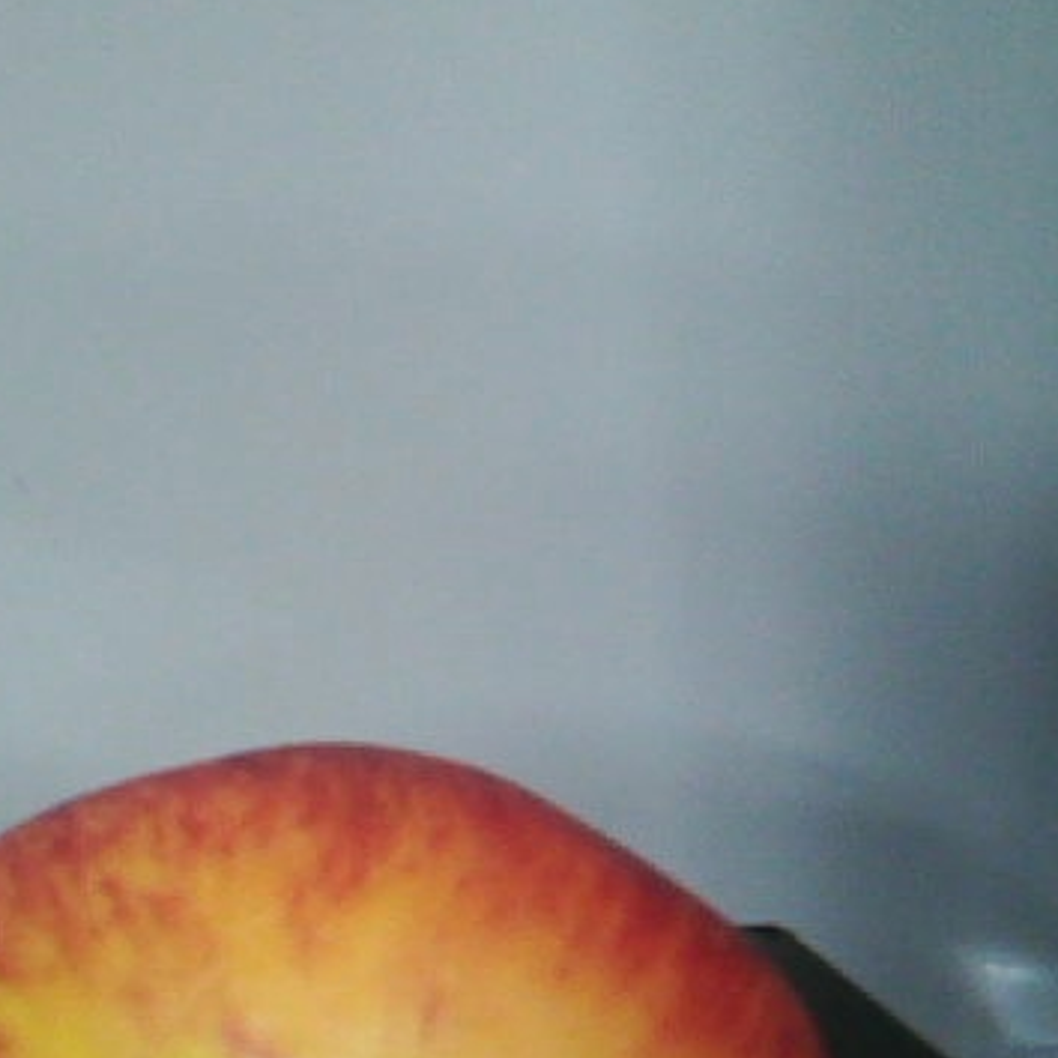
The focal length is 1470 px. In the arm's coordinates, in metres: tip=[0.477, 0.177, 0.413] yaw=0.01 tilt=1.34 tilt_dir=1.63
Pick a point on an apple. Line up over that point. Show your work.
Apple: pixel (306, 1008)
Going straight down, the gripper lands at: (339, 1027)
Error right in the picture ≈ 0.004 m
Error up in the picture ≈ -0.027 m
Picture right, in the arm's axes = (cos(yaw), sin(yaw)) = (cos(0.01), sin(0.01)) = (1.000, 0.010)
Picture up, in the arm's axes = (-sin(yaw), cos(yaw)) = (-0.010, 1.000)
Move = error right · picture right + error up · picture up = 0.004 · (1.000, 0.010) + (-0.027) · (-0.010, 1.000) = (0.004, -0.027) m
New position = tip + move = (0.477, 0.177) + (0.004, -0.027) = (0.481, 0.150) m
Distance to move = √(0.004² + (-0.027)²) = 0.027 m
Lined up to begin with (within 0.02 m)? 0.027 ≥ 0.02, so no
